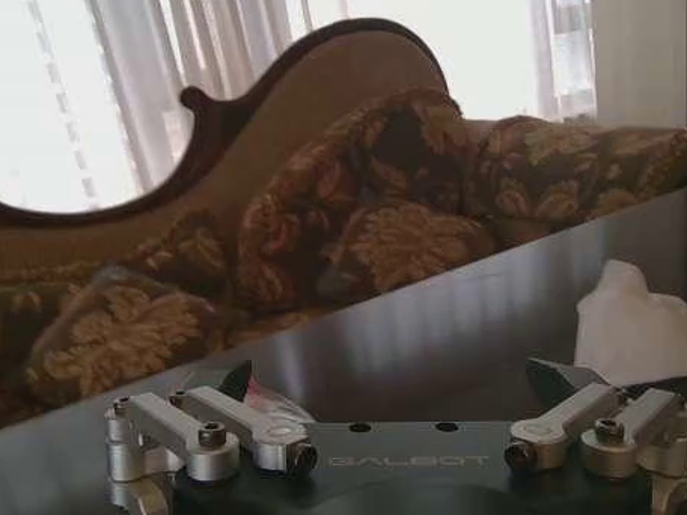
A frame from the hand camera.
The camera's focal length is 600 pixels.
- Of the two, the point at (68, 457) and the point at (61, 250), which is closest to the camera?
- The point at (68, 457).
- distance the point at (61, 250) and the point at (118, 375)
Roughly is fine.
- Approx. 0.5 metres.
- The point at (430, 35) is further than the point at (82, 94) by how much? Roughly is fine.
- Approx. 0.5 metres.
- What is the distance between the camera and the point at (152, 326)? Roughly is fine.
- Approx. 1.2 metres.
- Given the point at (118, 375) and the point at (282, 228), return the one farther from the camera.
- The point at (282, 228).
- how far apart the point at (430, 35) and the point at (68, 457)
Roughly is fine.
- Approx. 2.4 metres.
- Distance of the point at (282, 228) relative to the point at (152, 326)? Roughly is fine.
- Approx. 0.4 metres.
